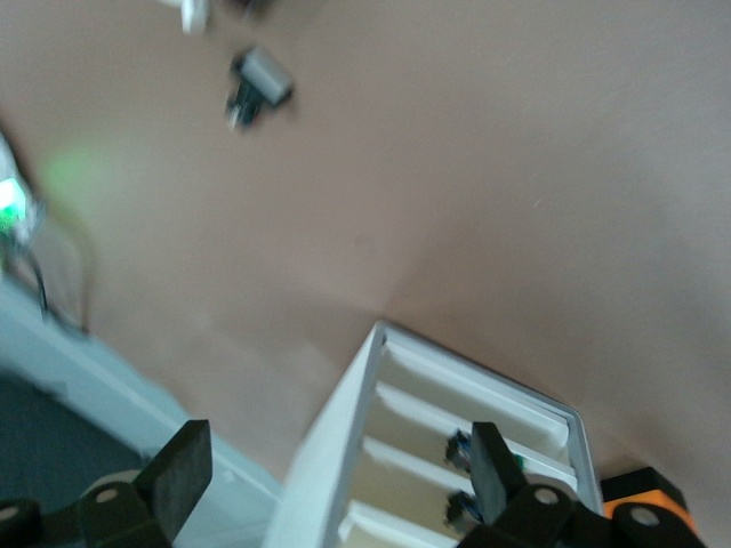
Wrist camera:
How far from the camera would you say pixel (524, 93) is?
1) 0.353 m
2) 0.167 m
1
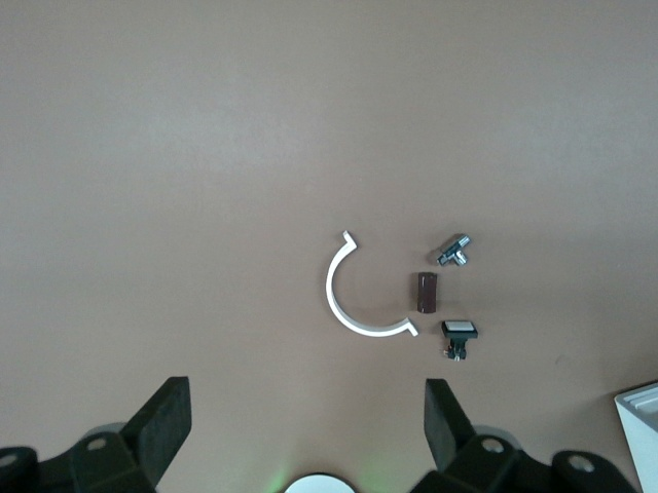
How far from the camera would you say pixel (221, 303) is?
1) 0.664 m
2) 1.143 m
1
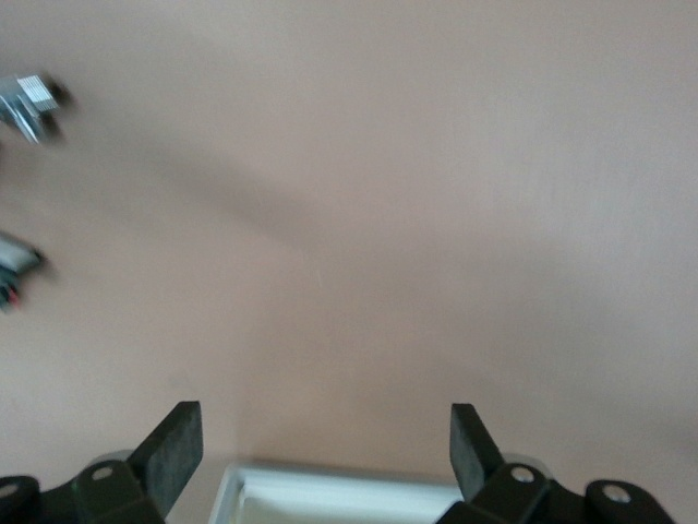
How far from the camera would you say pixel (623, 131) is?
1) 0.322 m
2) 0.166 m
1
